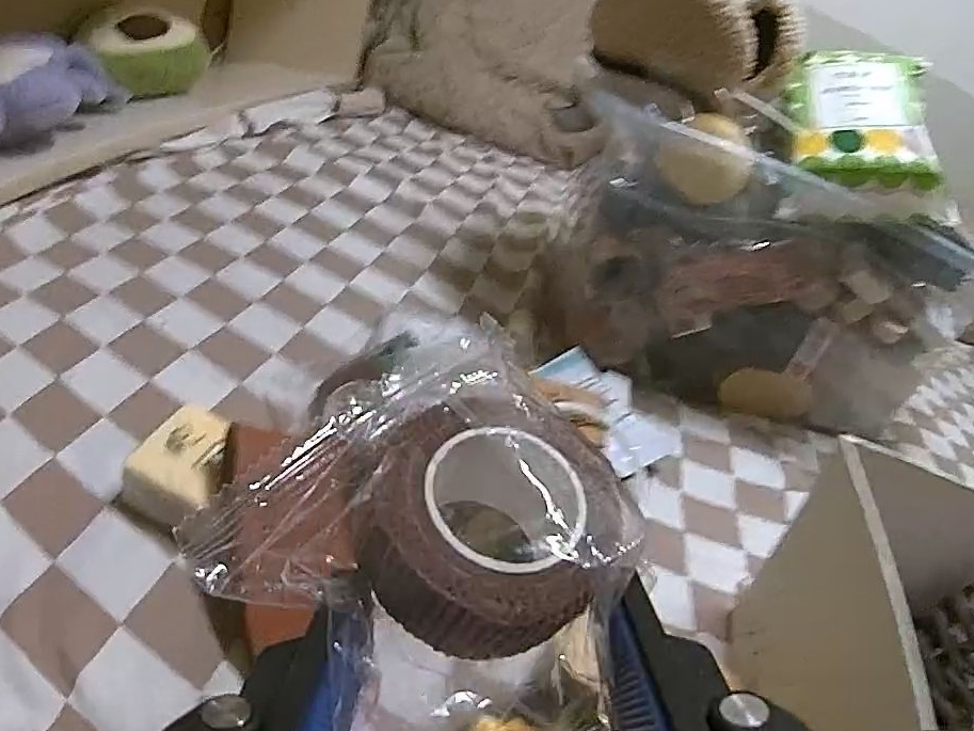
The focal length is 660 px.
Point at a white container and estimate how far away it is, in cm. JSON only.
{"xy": [884, 538], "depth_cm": 19.7}
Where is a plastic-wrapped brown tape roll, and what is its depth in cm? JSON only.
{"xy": [511, 480], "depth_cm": 10.8}
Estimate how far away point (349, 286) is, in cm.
46.9
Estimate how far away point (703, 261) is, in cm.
42.9
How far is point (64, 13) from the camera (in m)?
0.55
